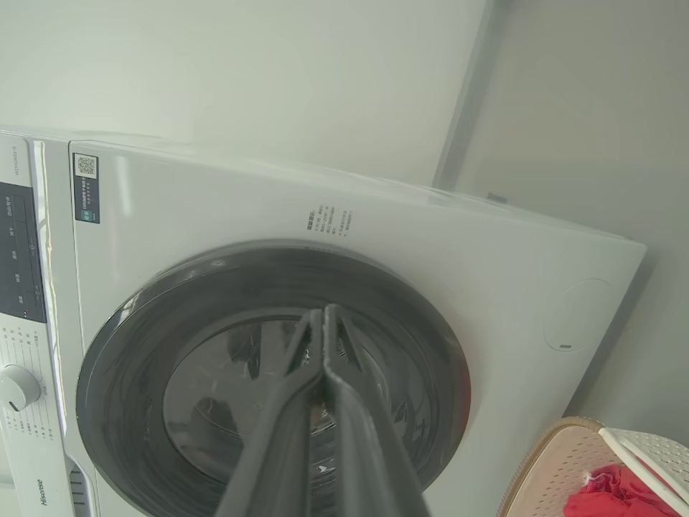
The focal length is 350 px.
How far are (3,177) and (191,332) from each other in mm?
232

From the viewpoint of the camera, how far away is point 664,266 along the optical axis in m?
0.46

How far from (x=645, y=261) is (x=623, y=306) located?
0.216 ft

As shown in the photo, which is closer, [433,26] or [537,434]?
[537,434]

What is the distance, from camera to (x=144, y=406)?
0.38 metres

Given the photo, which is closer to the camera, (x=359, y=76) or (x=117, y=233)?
(x=117, y=233)

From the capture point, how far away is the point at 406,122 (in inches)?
36.74

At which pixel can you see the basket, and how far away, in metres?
[587,460], 0.440 metres

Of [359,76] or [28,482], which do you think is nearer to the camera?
[28,482]

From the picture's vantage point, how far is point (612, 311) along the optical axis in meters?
0.48

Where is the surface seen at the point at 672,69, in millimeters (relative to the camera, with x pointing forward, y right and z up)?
(455, 402, 232)

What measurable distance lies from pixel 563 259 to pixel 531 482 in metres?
0.29

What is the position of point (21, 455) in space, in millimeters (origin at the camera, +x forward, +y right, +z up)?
(403, -421, -256)

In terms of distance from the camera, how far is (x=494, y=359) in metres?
0.47

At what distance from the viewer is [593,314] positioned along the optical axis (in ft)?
1.55

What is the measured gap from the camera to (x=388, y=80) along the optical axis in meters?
0.90

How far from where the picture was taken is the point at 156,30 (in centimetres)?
77.3

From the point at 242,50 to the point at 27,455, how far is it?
853mm
